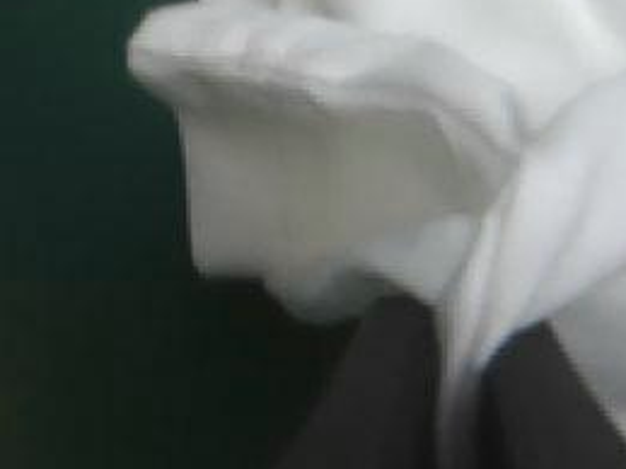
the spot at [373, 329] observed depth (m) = 0.109
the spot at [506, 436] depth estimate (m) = 0.091
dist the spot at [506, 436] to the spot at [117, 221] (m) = 0.136
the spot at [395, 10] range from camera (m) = 0.190
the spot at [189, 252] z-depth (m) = 0.217
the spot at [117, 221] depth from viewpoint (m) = 0.217
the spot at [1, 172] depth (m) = 0.217
